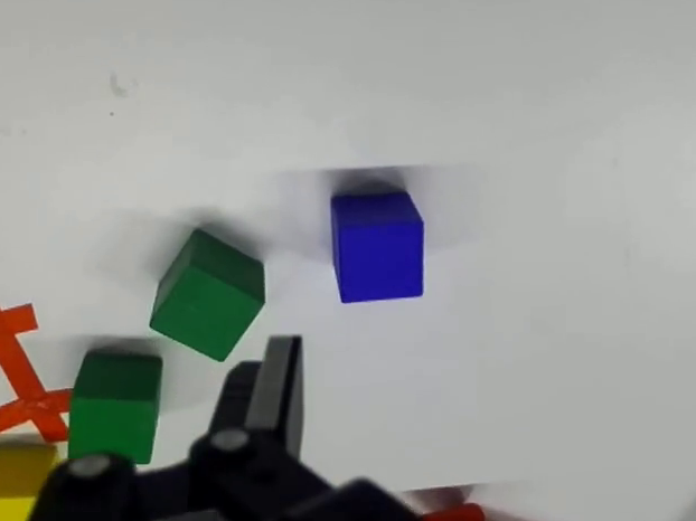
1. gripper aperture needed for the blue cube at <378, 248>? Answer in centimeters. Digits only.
5.2
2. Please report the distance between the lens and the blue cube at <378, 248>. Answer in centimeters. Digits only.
43.9
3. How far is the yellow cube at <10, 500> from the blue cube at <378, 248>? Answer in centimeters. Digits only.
27.9
